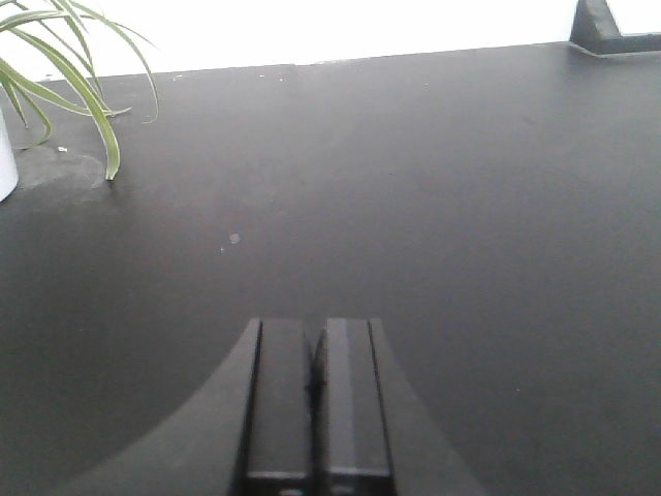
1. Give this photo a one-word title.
Emptiness
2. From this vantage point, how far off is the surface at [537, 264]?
13.9 in.
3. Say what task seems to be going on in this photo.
No particular task is evident, as the gripper is just positioned over a mostly bare dark surface.
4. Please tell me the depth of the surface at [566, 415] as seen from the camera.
9.8 in.
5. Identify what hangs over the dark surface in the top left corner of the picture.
It is a plant with long, thin green leaves that have pale stripes.
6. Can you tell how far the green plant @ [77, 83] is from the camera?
20.2 in.
